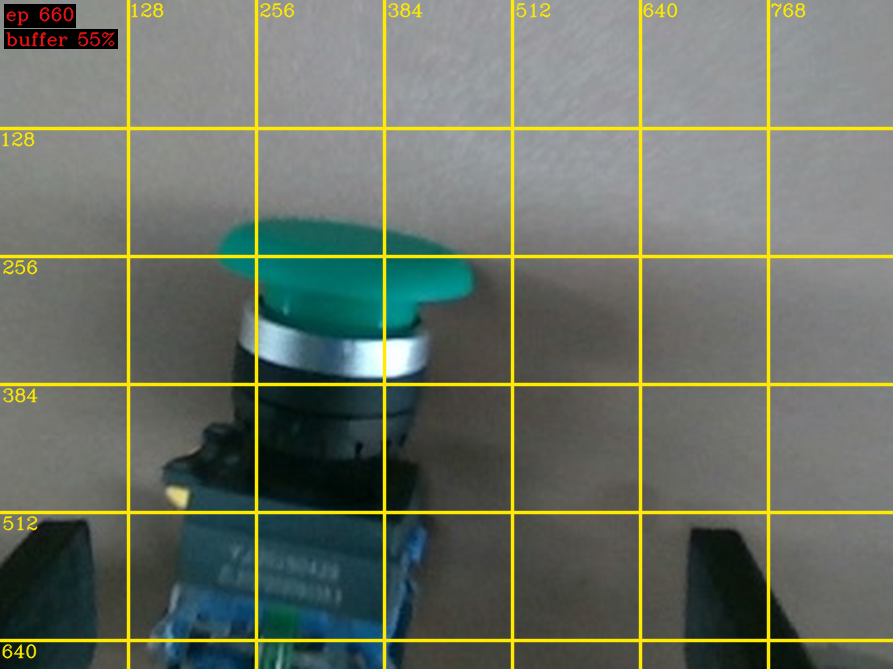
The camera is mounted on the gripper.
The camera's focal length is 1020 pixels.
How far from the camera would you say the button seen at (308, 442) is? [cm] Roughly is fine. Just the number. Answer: 15
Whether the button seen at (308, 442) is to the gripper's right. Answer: nope
